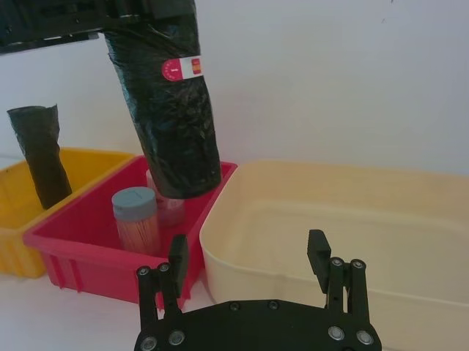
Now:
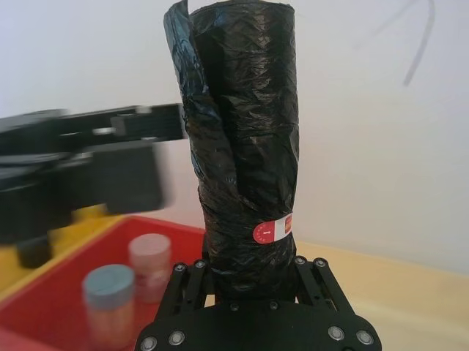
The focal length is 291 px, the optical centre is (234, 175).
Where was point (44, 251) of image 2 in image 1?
[64, 192]
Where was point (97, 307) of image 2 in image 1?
[127, 219]
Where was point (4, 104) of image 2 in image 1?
out of view
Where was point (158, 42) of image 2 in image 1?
out of view
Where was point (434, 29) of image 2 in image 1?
out of view
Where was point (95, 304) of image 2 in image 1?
[125, 216]
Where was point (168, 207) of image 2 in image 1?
hidden
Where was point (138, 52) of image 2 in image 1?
out of view
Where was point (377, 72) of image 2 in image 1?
out of view
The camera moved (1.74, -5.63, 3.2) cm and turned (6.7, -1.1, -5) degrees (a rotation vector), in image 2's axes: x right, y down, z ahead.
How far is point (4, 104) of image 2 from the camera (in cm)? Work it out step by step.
Same point in image 1: out of view, so can't triangulate
Estimated depth ~ 57.1 cm
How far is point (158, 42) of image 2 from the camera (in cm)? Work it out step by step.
Same point in image 1: out of view, so can't triangulate
Estimated depth ~ 45.1 cm
